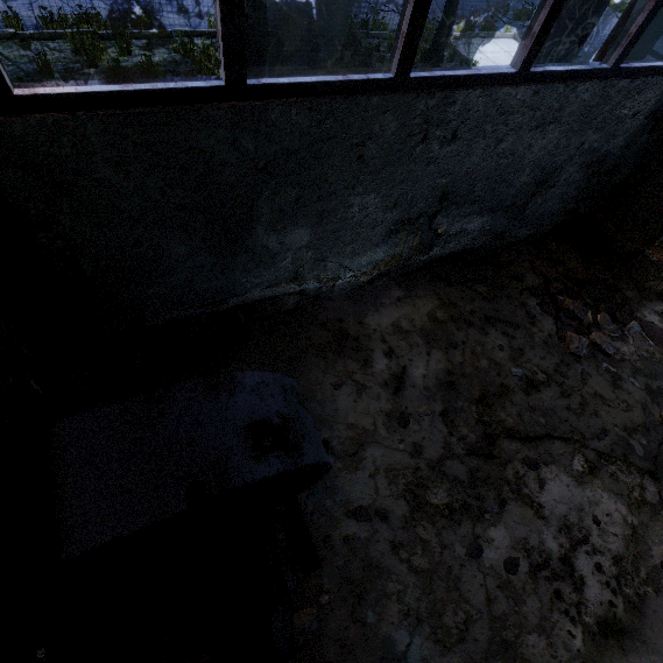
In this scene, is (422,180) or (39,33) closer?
(422,180)

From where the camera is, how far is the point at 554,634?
133 inches

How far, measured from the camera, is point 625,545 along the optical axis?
3893 millimetres

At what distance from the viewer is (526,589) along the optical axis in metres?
3.55

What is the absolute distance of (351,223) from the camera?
3975mm

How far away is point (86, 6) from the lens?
8.65 meters

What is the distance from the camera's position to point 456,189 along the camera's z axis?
4252 millimetres

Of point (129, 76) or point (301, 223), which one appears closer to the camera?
point (301, 223)

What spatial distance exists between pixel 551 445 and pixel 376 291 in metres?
2.85

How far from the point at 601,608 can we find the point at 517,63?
511cm

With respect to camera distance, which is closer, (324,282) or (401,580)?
(401,580)

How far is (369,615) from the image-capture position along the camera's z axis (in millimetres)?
3263

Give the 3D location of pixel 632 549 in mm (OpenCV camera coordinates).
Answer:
(3137, 2267, 3885)

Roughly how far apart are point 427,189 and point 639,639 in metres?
4.79

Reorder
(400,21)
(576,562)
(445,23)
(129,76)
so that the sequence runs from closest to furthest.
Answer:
(400,21), (576,562), (129,76), (445,23)

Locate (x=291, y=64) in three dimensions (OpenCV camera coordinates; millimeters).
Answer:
(-923, -6271, 8667)

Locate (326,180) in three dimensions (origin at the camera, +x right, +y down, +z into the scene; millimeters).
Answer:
(-40, -1373, 3349)

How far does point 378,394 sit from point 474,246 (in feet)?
9.37

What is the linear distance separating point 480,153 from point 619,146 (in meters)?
2.61

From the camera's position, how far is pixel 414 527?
3.69 m

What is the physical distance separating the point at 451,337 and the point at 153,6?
1098cm

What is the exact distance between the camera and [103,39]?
7912mm

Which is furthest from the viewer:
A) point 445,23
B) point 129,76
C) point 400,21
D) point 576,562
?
point 445,23
